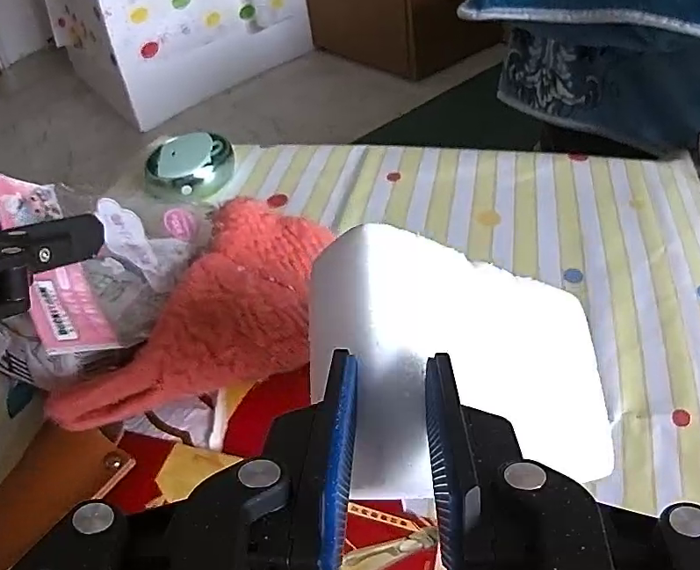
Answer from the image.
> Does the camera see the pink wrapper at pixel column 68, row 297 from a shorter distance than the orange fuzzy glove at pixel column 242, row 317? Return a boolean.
true
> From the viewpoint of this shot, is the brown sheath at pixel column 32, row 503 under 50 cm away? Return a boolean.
true
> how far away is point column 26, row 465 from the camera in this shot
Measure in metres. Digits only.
0.207
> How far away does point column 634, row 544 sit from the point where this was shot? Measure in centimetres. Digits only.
6.5
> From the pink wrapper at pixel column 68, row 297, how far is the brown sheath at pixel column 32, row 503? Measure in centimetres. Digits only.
9.5
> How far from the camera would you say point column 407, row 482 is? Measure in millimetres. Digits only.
123
